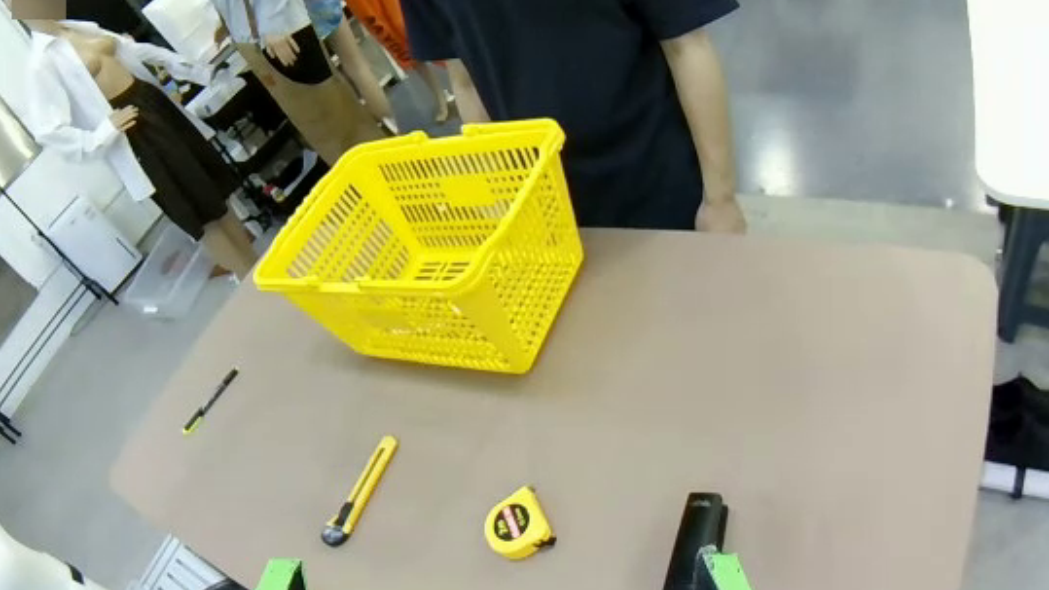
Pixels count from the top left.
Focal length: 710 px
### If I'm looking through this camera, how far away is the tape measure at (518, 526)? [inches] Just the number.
25.7

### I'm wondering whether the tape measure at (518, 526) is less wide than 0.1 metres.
yep

